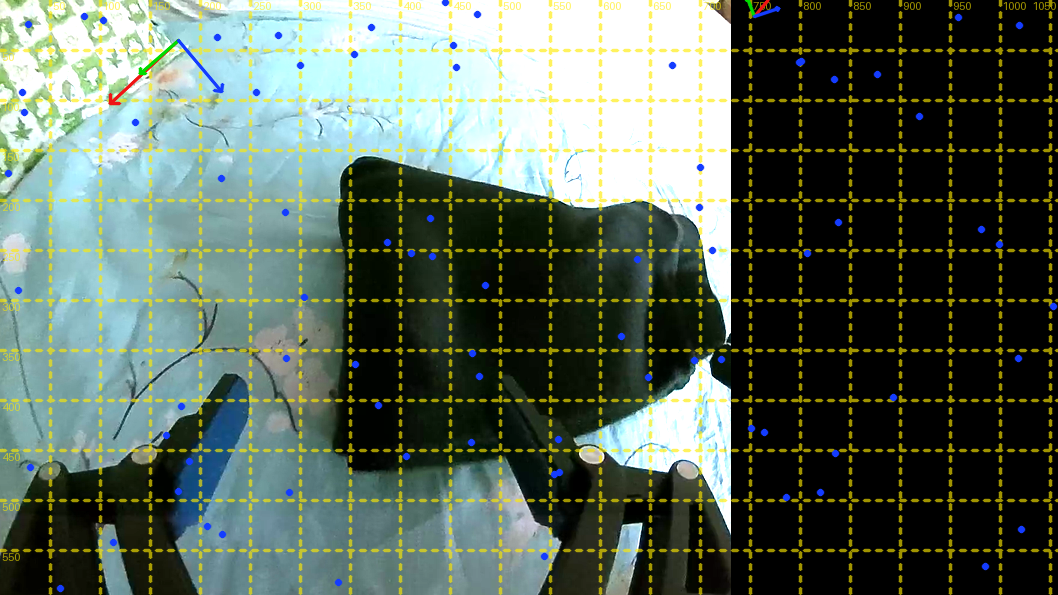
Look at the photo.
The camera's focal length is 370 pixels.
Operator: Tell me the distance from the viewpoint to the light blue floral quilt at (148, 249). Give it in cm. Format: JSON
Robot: {"answer_cm": 22.3}
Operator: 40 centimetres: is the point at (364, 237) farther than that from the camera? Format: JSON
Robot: {"answer": false}
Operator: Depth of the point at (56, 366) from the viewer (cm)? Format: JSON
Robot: {"answer_cm": 16.3}
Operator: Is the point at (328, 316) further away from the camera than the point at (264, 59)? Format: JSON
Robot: {"answer": false}
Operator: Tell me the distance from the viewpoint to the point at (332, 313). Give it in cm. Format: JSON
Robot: {"answer_cm": 21.6}
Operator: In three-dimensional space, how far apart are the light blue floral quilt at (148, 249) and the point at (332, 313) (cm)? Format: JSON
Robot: {"answer_cm": 13.8}
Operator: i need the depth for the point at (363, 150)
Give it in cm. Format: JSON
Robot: {"answer_cm": 31.2}
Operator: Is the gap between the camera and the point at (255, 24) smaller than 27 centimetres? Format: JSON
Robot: {"answer": false}
